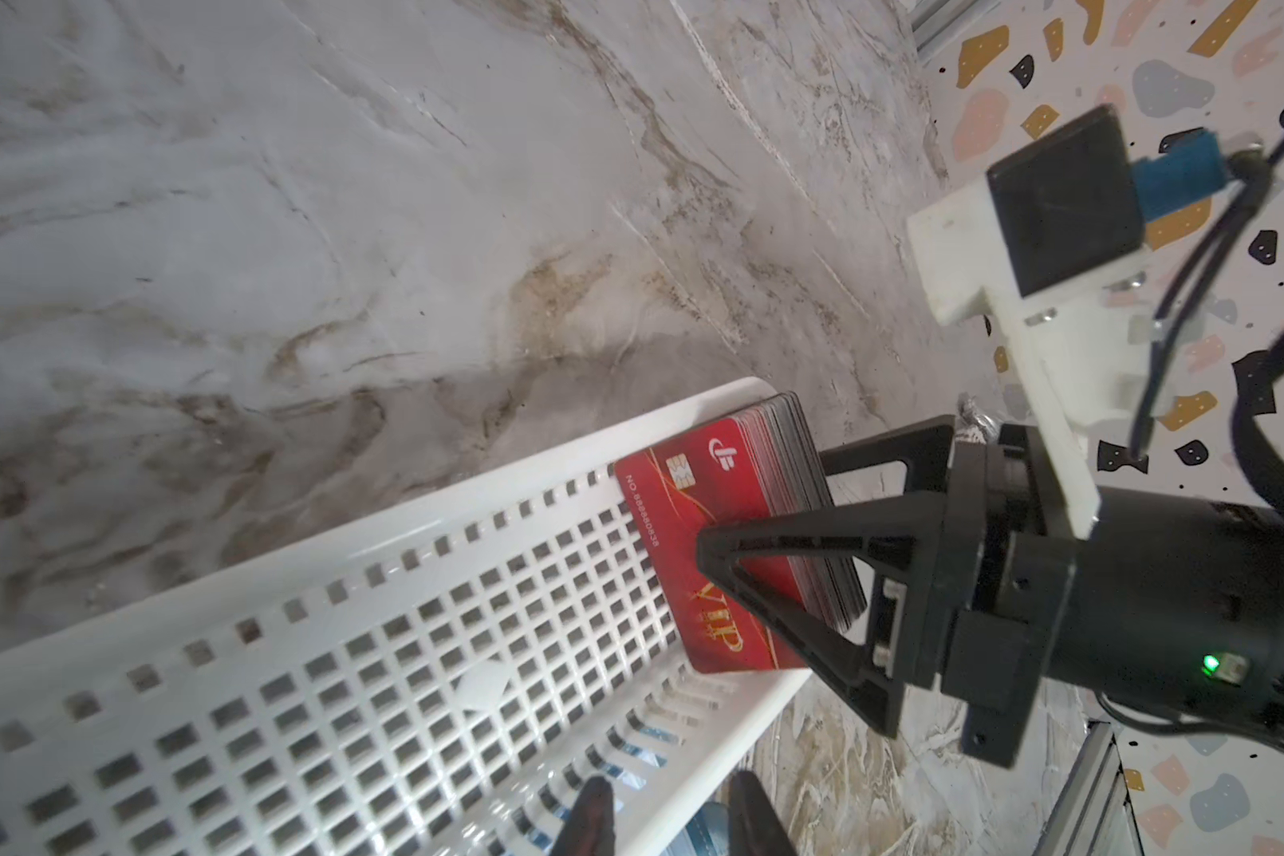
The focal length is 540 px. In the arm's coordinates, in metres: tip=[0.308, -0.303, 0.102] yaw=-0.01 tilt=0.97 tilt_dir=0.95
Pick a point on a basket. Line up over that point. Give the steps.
Basket: at (429, 597)
Spot straight below the gripper: (475, 758)
Error right in the picture: about -0.019 m
Error up in the picture: about 0.042 m
Picture right, in the arm's axes = (cos(yaw), sin(yaw)) = (cos(-0.01), sin(-0.01)) = (1.000, -0.010)
Picture up, in the arm's axes = (-sin(yaw), cos(yaw)) = (0.010, 1.000)
Move = error right * picture right + error up * picture up = -0.019 * (1.000, -0.010) + 0.042 * (0.010, 1.000) = (-0.019, 0.042) m
New position = tip + move = (0.308, -0.303) + (-0.019, 0.042) = (0.289, -0.261) m
Distance to move = sqrt((-0.019)^2 + 0.042^2) = 0.046 m
Lined up to begin with (within 0.02 m)? 0.046 >= 0.02, so no
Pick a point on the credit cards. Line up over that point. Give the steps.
Credit cards: at (661, 497)
Spot straight below the gripper: (475, 758)
Error right in the picture: about 0.048 m
Error up in the picture: about 0.077 m
Picture right, in the arm's axes = (cos(yaw), sin(yaw)) = (cos(-0.01), sin(-0.01)) = (1.000, -0.010)
Picture up, in the arm's axes = (-sin(yaw), cos(yaw)) = (0.010, 1.000)
Move = error right * picture right + error up * picture up = 0.048 * (1.000, -0.010) + 0.077 * (0.010, 1.000) = (0.049, 0.077) m
New position = tip + move = (0.308, -0.303) + (0.049, 0.077) = (0.357, -0.226) m
Distance to move = sqrt(0.049^2 + 0.077^2) = 0.091 m
Lined up to begin with (within 0.02 m)? 0.091 >= 0.02, so no
